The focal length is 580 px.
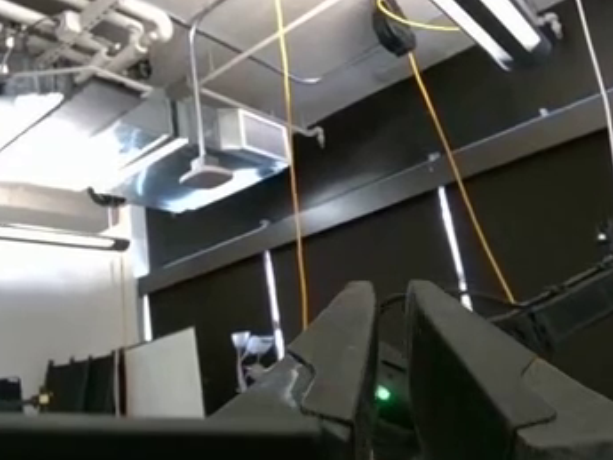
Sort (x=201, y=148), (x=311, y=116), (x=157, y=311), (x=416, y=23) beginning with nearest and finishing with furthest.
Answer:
(x=416, y=23)
(x=201, y=148)
(x=311, y=116)
(x=157, y=311)

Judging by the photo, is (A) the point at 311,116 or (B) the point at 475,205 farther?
(A) the point at 311,116

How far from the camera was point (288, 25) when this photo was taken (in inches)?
118.98

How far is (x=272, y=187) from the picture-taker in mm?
4172

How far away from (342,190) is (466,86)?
1.04 metres

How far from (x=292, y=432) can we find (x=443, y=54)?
143.91 inches

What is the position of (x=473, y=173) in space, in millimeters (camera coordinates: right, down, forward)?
(965, -330, 3290)

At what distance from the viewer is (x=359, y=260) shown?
370.4cm

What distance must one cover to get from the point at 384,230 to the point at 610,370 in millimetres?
1472

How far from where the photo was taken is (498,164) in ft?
10.54

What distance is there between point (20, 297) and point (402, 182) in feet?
10.10

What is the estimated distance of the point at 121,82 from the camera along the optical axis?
300.0 centimetres

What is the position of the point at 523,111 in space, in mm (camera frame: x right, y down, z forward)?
(1218, -670, 3172)

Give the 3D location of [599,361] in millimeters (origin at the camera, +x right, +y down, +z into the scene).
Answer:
(1407, 630, 2736)

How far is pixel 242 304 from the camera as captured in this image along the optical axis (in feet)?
14.04

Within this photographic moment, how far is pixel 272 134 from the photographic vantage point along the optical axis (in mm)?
3845

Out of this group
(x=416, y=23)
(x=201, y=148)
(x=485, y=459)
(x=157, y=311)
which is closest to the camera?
(x=485, y=459)

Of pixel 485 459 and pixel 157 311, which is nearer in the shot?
pixel 485 459

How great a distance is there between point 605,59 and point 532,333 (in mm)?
2986

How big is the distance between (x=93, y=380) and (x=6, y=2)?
3019mm

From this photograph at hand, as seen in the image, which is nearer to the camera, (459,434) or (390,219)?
(459,434)

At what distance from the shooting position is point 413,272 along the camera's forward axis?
3475 mm

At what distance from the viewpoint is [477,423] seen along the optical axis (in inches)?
2.61
